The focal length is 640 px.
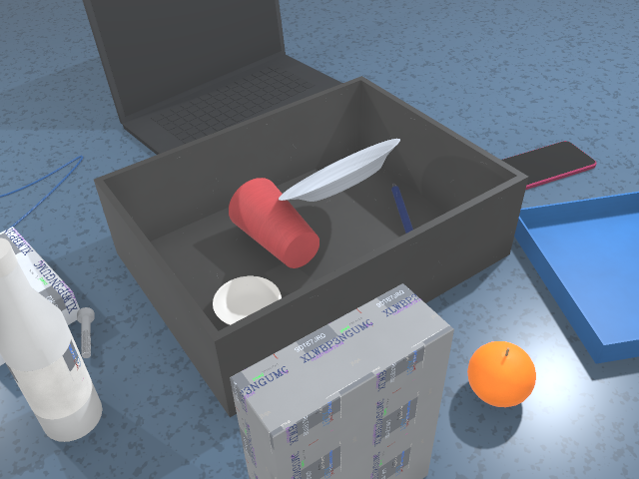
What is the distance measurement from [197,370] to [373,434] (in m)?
0.271

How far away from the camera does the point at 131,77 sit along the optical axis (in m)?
1.021

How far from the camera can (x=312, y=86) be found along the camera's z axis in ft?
3.656

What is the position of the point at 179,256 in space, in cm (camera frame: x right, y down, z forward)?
(-17.9, 2.2, 81.7)

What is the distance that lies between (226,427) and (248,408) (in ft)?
0.764

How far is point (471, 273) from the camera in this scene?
0.781m

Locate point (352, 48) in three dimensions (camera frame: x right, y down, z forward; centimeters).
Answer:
(6.4, -36.8, 124.6)

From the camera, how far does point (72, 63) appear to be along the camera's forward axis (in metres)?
1.236

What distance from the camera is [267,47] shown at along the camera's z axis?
1.177m

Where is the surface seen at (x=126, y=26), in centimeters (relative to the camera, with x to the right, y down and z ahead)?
(-29.8, -32.8, 98.1)

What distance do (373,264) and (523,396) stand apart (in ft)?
0.617

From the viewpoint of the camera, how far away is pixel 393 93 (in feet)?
3.655

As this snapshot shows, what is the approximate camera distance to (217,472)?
1.972 feet

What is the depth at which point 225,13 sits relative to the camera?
1089mm

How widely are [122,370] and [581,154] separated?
70.1cm

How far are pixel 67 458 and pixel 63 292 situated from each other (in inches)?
7.43

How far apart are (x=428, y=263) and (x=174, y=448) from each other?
1.070ft

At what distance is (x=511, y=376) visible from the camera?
2.008 ft
